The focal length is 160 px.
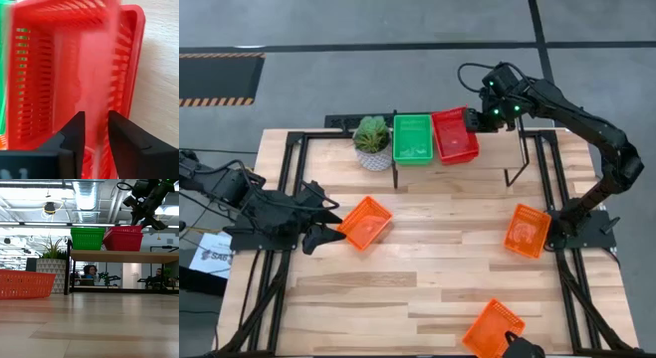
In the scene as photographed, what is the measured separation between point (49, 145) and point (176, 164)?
0.138 feet

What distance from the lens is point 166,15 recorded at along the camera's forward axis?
0.279 m

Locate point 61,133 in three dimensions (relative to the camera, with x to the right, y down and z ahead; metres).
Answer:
(-0.013, 0.020, 0.070)

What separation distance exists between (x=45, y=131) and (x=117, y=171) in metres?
0.147

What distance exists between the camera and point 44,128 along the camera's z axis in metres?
0.213

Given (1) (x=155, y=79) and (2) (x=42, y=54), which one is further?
(1) (x=155, y=79)

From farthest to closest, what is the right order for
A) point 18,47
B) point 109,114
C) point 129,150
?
point 18,47, point 109,114, point 129,150

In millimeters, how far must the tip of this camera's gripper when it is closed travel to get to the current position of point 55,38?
140

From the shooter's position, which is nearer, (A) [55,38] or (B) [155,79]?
(A) [55,38]

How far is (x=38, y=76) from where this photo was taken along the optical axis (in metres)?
0.203

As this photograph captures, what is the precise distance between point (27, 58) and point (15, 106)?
0.192 ft

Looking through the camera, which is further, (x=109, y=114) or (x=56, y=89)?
(x=56, y=89)

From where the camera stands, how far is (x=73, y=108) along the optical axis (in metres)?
0.213

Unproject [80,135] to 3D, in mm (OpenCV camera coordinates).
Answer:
(-4, 22, 78)

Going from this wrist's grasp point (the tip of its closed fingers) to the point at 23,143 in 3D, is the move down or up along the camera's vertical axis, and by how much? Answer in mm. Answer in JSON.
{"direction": "down", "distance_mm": 45}

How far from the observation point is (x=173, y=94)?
27.7 cm

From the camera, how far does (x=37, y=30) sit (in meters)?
0.193

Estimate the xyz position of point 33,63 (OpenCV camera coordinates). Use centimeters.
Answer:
(-7.1, -3.2, 19.6)

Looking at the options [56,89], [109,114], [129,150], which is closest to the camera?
[129,150]

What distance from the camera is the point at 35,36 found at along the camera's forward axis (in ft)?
0.635

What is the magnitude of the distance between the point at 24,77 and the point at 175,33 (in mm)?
251

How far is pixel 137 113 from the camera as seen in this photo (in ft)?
0.984

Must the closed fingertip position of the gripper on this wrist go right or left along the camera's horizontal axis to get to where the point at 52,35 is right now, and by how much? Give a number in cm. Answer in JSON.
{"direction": "left", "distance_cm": 5.3}

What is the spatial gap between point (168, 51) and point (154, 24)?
53 millimetres

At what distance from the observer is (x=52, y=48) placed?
21.1 centimetres

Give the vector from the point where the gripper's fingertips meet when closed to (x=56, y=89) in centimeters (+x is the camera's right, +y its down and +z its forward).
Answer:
(-5.0, -1.9, 11.3)

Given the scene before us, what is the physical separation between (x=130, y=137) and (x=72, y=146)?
2.6 centimetres
